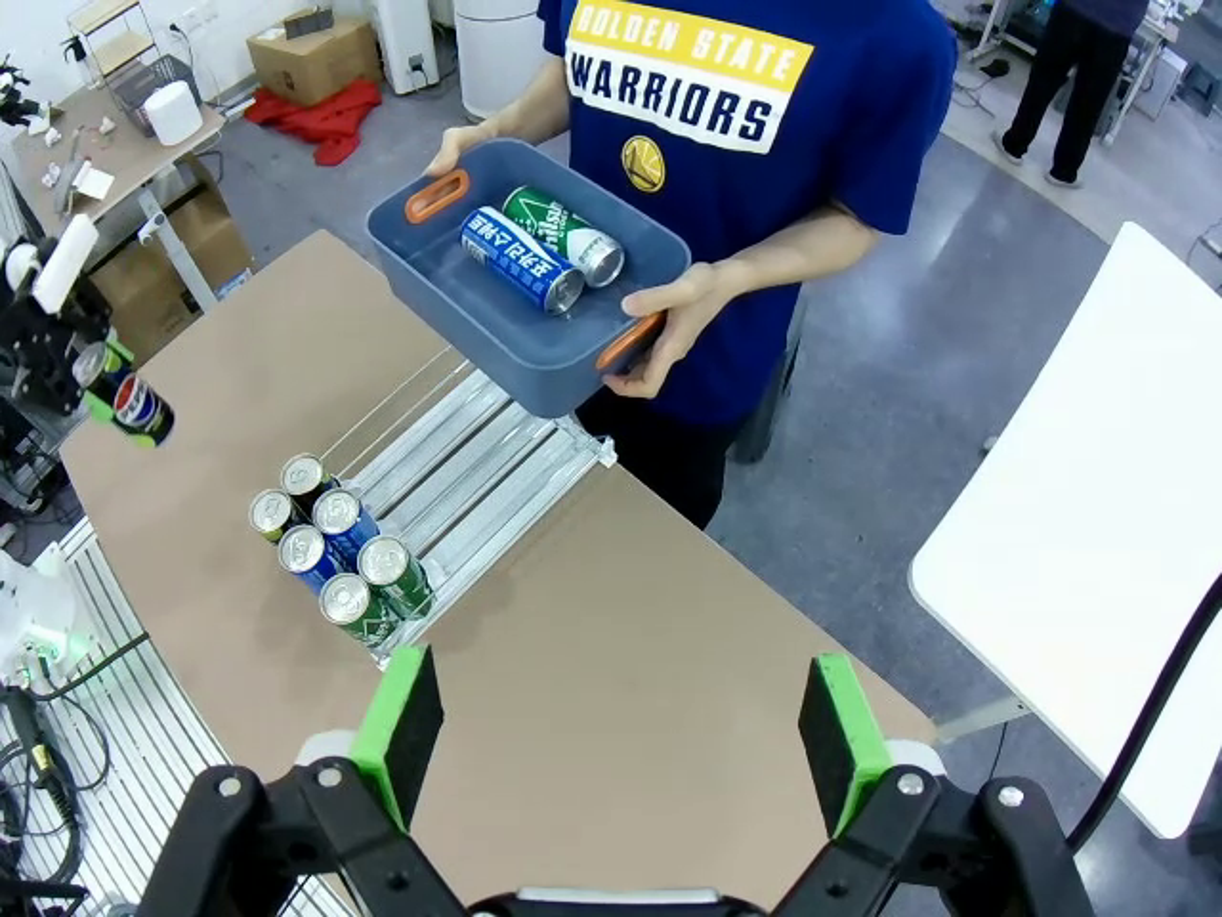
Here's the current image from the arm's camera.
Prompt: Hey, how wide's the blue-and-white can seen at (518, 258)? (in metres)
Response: Roughly 0.049 m.

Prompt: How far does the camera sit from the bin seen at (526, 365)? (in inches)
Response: I'd estimate 20.8 in.

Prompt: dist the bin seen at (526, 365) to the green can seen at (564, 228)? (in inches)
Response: It comes to 7.6 in.

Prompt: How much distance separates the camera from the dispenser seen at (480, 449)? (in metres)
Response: 0.857 m, roughly.

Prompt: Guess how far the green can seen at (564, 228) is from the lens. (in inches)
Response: The depth is 25.2 in.

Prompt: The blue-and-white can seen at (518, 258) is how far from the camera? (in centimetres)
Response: It's 62.0 cm away.

